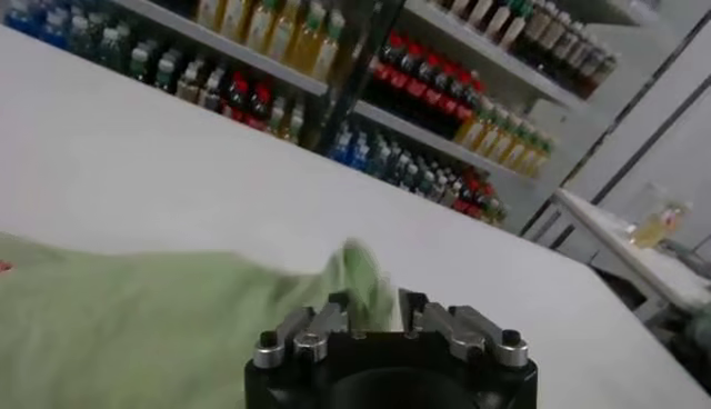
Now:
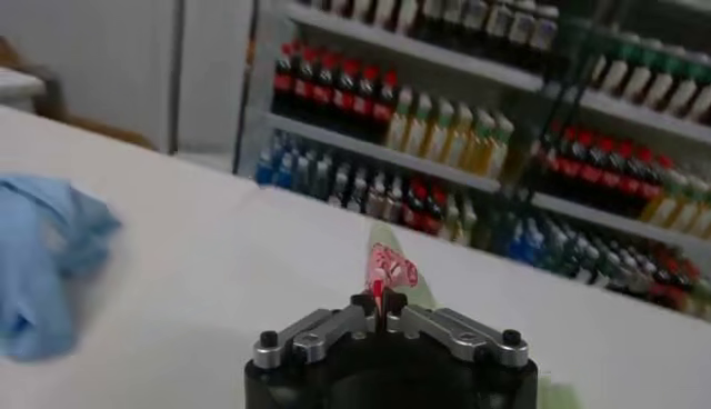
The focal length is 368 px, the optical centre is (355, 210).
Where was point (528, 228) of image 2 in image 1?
[357, 140]
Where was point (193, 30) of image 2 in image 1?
out of view
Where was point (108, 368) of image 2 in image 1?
out of view
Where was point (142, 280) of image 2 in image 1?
out of view
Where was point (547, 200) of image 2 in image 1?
[371, 110]
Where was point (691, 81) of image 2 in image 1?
[507, 7]
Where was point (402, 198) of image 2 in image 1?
[220, 91]
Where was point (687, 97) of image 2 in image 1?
[502, 22]
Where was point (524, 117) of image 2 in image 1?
[357, 14]
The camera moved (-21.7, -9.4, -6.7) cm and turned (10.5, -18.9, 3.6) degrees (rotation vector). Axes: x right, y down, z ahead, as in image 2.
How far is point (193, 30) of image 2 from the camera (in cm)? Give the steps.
Same point in image 1: out of view, so can't triangulate
Estimated depth ≈ 182.1 cm
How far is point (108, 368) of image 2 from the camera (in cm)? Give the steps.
Same point in image 1: out of view, so can't triangulate
Estimated depth ≈ 28.9 cm
